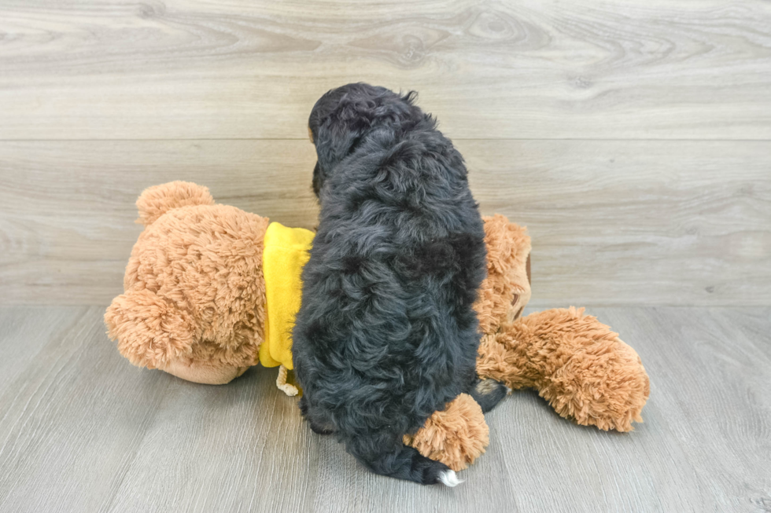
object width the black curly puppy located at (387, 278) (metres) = 0.129
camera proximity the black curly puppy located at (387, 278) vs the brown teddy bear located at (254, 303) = black curly puppy
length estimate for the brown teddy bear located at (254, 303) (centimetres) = 44.4
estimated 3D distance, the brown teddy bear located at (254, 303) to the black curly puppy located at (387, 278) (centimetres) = 14.0
